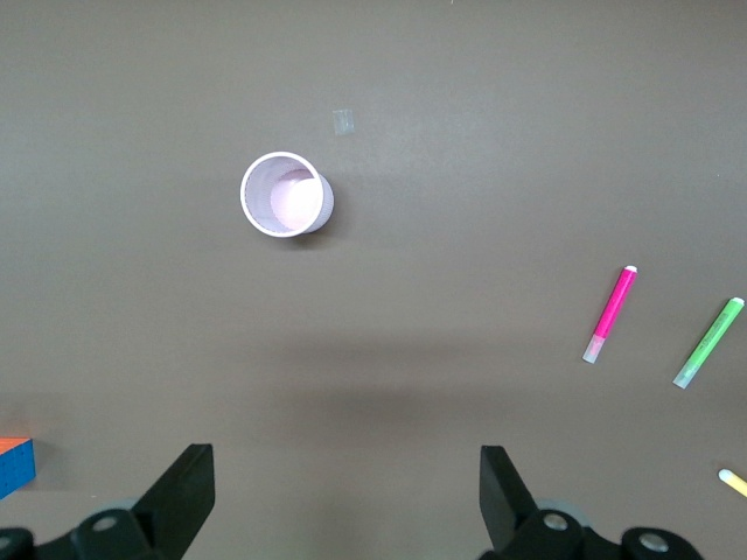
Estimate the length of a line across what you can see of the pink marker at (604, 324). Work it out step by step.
Physical span ~ 13.1 cm
Opposite edges: (588, 360), (632, 266)
Span in the image = sqrt((632 - 588)**2 + (360 - 266)**2) = 104 px
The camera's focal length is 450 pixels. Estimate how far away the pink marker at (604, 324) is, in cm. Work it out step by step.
Depth = focal length * physical span / span in the image = 450 * 13.1 / 104 = 56.7 cm
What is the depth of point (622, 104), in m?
0.533
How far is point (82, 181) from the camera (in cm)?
58.0
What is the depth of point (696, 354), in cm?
57.5
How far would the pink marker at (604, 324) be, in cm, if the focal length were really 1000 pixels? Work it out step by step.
Depth = focal length * physical span / span in the image = 1000 * 13.1 / 104 = 126.0 cm
